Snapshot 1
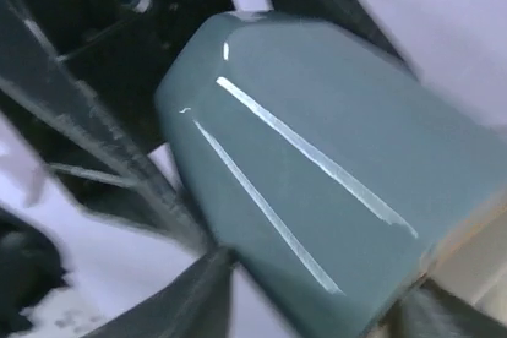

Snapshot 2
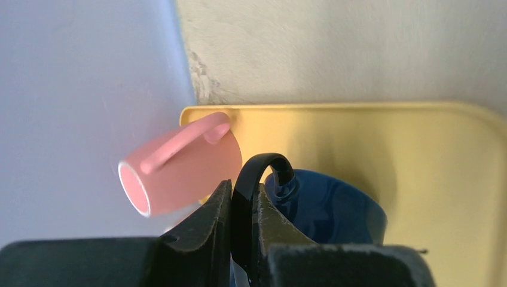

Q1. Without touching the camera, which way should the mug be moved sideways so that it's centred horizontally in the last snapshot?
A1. right

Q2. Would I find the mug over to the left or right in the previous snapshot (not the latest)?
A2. right

